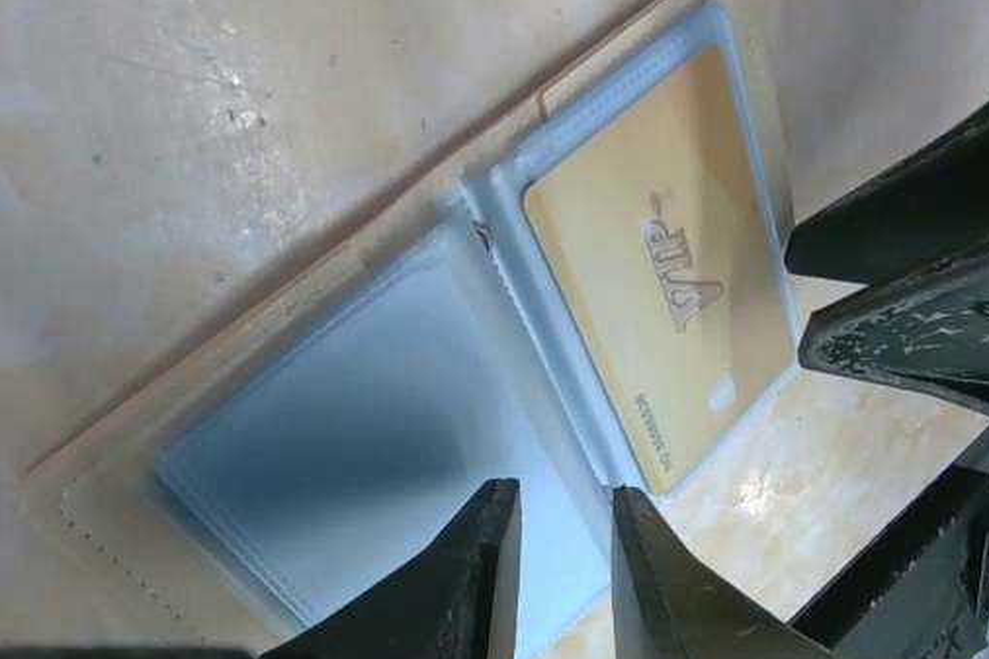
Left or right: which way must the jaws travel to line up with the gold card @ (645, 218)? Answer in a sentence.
Relative to my fingers, the gold card @ (645, 218) is on my right.

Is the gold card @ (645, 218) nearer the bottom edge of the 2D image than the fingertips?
No.

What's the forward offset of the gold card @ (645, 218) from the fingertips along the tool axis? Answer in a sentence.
Depth-wise, along the approach, the gold card @ (645, 218) lies in front of the fingers by 2.2 inches.

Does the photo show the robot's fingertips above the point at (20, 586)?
Yes.

